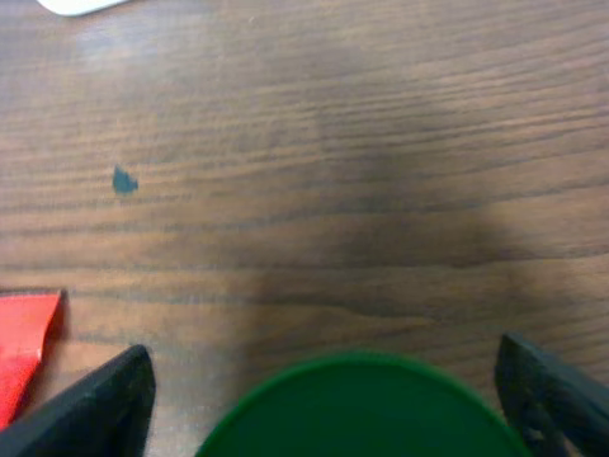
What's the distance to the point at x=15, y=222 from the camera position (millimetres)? 190 mm
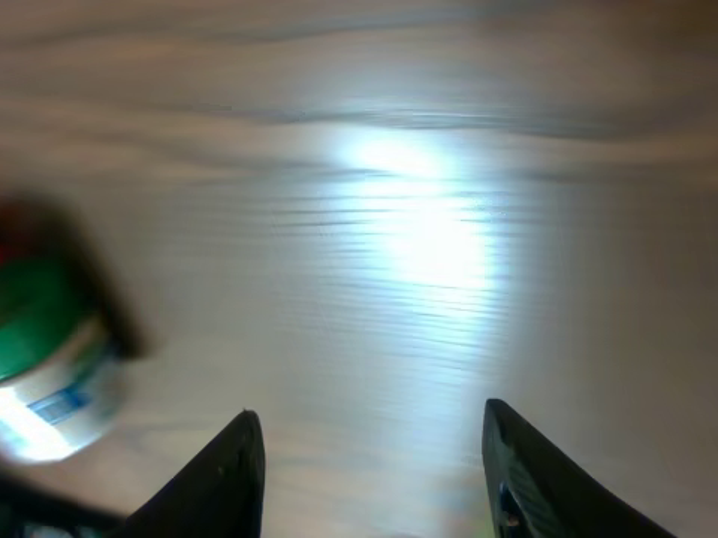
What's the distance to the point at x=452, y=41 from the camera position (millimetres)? 128 mm
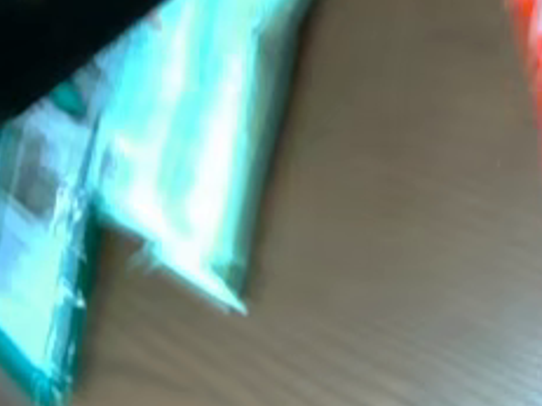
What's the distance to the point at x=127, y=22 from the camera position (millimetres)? 102 mm
